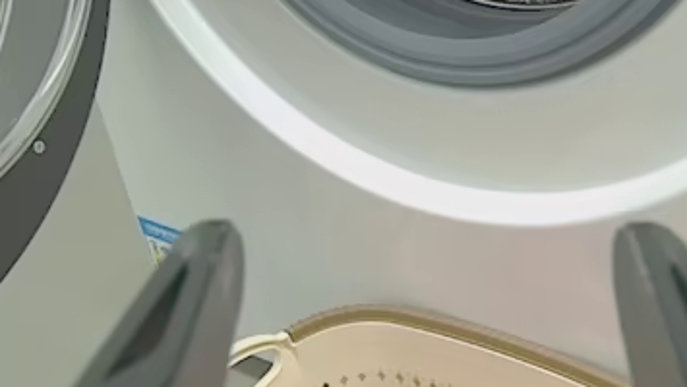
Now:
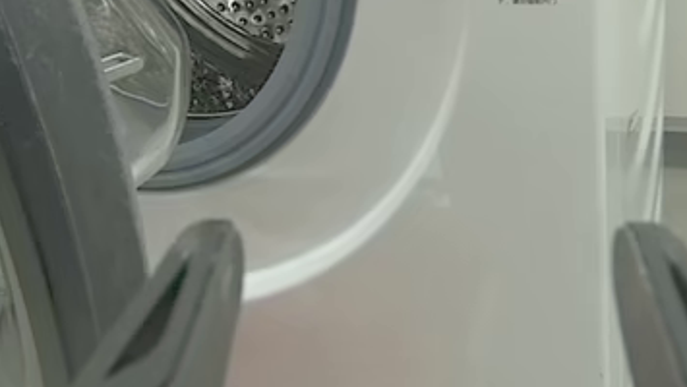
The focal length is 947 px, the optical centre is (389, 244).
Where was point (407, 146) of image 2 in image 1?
out of view
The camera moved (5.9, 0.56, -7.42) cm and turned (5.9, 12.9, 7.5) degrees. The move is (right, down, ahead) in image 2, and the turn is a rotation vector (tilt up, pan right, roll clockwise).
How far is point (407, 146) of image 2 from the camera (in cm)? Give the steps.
In image 1: out of view, so can't triangulate
Depth by eye ≈ 53.7 cm
